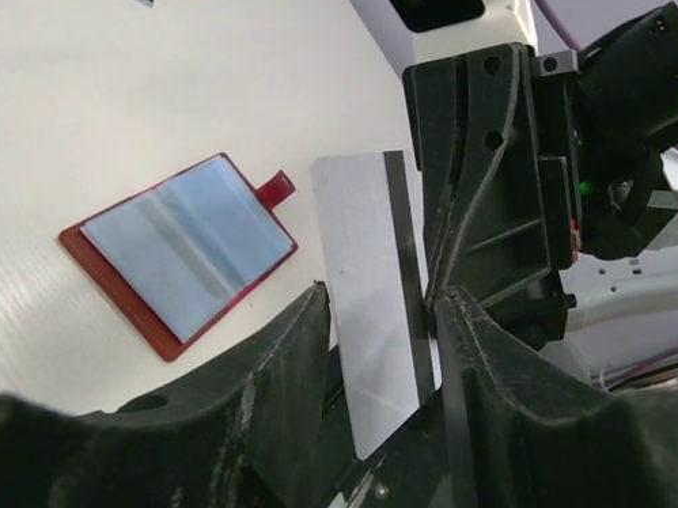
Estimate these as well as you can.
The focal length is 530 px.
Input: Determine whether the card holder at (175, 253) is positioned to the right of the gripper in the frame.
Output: no
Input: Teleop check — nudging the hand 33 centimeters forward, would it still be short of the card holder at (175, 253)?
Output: no
